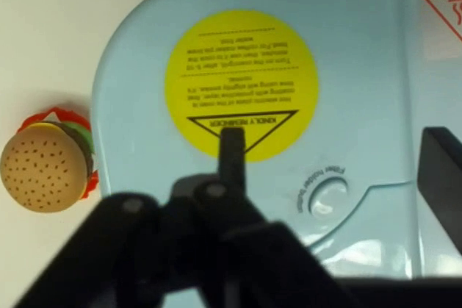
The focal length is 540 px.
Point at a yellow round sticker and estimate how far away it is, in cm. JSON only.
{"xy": [241, 72], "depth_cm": 22.5}
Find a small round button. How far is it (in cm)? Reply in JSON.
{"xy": [330, 198], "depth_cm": 22.8}
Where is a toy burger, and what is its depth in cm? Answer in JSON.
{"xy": [45, 167], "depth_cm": 40.5}
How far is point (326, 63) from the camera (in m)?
0.222
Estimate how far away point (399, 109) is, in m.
0.224
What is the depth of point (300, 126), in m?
0.226
